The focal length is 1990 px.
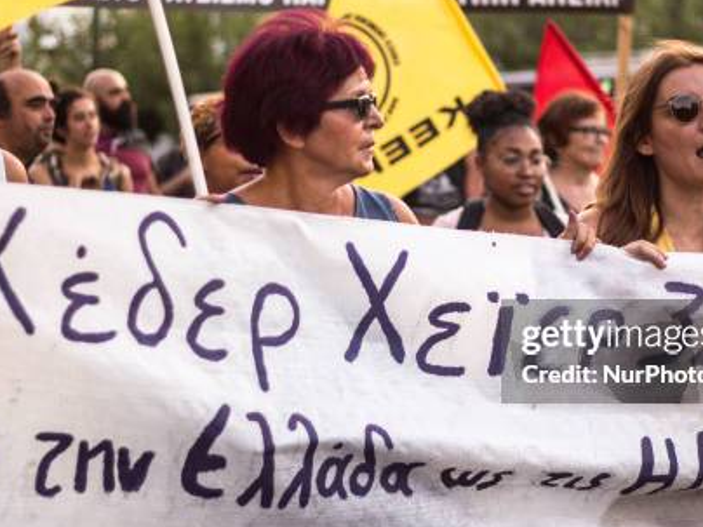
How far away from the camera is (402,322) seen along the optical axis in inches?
168

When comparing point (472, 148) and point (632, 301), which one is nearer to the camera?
point (632, 301)

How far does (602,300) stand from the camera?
176 inches

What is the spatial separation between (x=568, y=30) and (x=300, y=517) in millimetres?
34522

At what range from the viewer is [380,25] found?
25.8 feet

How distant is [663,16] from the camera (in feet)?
109

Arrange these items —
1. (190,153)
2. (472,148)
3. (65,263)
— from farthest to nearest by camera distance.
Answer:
(472,148) > (190,153) > (65,263)

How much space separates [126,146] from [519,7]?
3355 mm

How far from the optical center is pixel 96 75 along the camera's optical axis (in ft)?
37.5

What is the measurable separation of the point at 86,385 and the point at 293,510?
0.49 metres

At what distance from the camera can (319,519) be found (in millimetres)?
4055

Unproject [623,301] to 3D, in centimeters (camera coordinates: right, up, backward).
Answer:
(61, -9, -448)

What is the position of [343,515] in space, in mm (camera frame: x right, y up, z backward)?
(-16, -516, -4077)

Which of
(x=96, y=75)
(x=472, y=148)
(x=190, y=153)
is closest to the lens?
(x=190, y=153)

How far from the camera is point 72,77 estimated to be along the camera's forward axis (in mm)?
37012

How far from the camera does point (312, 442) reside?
4.06 metres

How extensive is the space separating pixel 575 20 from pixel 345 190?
34050 millimetres

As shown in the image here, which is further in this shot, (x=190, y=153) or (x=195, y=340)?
(x=190, y=153)

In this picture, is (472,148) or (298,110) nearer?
(298,110)

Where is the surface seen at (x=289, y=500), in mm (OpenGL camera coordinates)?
(-125, -478, -4028)

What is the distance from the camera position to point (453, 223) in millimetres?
7690

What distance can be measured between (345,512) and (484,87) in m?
4.09

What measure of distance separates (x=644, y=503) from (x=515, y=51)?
36.2 m
